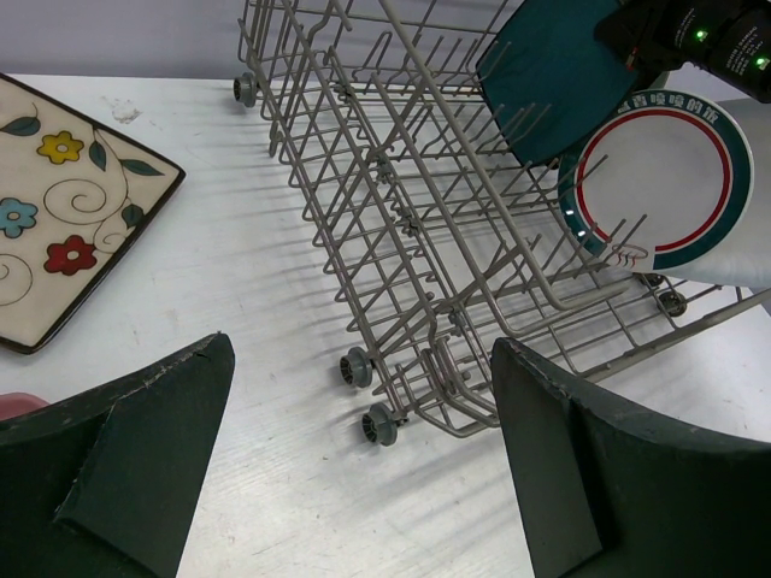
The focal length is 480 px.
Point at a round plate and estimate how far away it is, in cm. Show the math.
Position in the image: (672, 169)
Edges: (605, 124), (715, 247)
Span in the image = √((715 − 605)² + (247 − 124)²) = 165 px
Physical span ≈ 18.0 cm
Distance = focal length × physical span ÷ span in the image = 480 × 18.0 ÷ 165 = 52.4 cm
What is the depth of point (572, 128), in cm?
53.9
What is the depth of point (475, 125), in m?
0.658
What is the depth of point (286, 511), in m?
0.355
